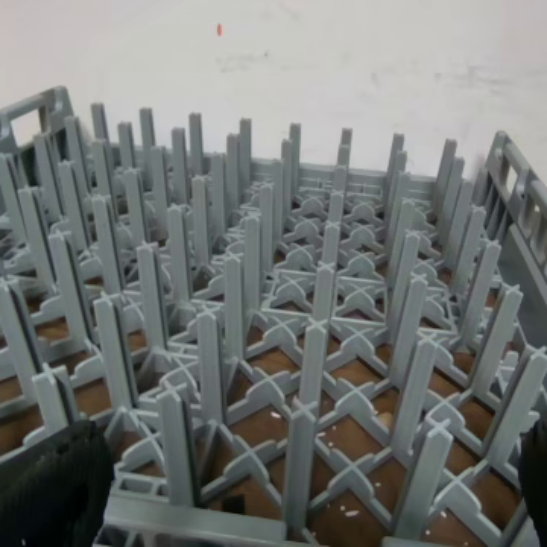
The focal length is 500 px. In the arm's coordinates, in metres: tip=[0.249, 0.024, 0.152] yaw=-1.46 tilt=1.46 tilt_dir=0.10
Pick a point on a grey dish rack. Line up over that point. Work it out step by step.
Grey dish rack: pixel (374, 237)
Spot straight below the gripper: below the image
Offset right in the image ≈ 0.073 m
Offset up in the image ≈ 0.354 m
Image right, in the arm's axes = (cos(yaw), sin(yaw)) = (cos(-1.46), sin(-1.46)) = (0.111, -0.994)
Image up, in the arm's axes = (-sin(yaw), cos(yaw)) = (0.994, 0.111)
Move = offset right · image right + offset up · image up = 0.073 · (0.111, -0.994) + 0.354 · (0.994, 0.111) = (0.360, -0.033) m
Goal = tip + move = (0.249, 0.024) + (0.360, -0.033) = (0.609, -0.009) m
Length of the move = √(0.360² + (-0.033)²) = 0.362 m
Lined up before the move (within 0.02 m)? 0.362 ≥ 0.02, so no
